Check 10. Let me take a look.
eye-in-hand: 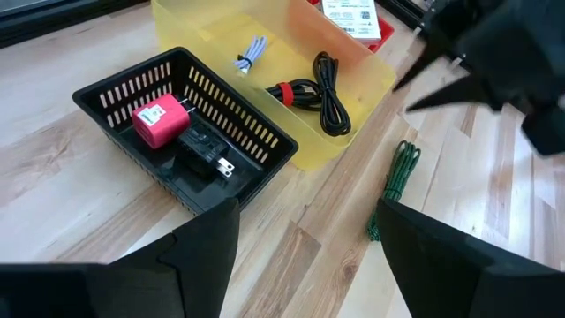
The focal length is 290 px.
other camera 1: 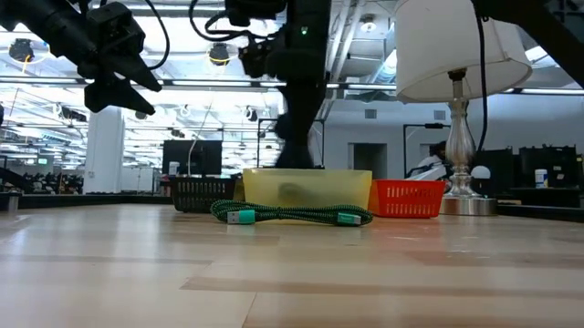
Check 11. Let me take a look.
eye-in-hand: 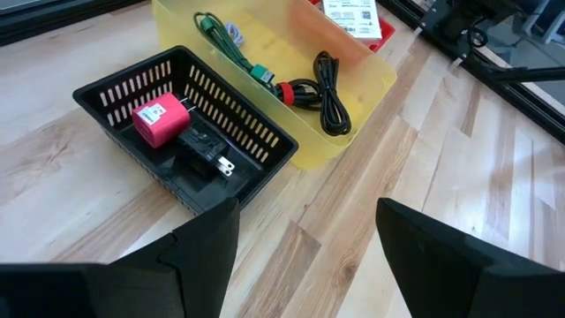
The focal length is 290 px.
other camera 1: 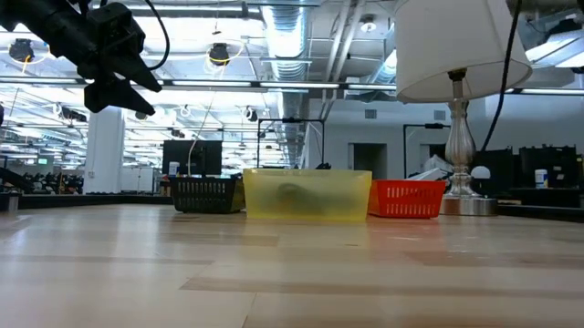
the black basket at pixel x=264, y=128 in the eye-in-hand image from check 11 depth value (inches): 10.9
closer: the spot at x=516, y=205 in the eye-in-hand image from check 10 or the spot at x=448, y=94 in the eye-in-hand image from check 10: spot at x=448, y=94 in the eye-in-hand image from check 10
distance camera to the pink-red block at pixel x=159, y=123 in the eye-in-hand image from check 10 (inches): 10.0
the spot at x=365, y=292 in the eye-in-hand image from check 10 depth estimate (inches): 11.0
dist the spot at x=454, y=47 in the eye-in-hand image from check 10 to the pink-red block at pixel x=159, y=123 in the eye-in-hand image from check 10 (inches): 9.9
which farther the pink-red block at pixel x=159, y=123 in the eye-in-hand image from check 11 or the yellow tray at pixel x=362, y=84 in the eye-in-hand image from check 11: yellow tray
